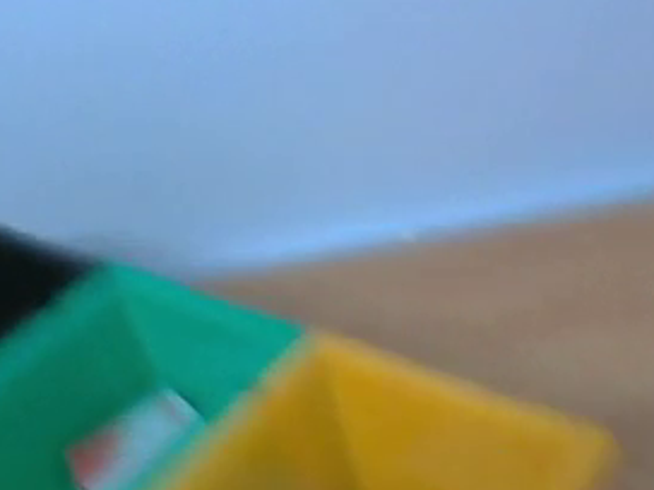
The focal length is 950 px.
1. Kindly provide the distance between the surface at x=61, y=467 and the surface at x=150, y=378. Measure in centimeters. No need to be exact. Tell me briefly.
Going straight from the surface at x=61, y=467 to the surface at x=150, y=378 covers 5cm.
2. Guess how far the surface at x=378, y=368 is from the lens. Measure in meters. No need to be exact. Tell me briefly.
The camera sees the surface at x=378, y=368 at a depth of 0.33m.
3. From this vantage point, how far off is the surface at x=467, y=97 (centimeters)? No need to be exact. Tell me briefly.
Along the camera's viewing axis, the surface at x=467, y=97 is 52cm out.
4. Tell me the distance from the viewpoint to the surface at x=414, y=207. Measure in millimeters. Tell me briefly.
The surface at x=414, y=207 has a depth from the camera of 561mm.
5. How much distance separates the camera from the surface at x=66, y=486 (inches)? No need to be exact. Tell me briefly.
Measured from the camera, the surface at x=66, y=486 is 17in away.
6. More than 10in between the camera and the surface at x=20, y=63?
Yes.
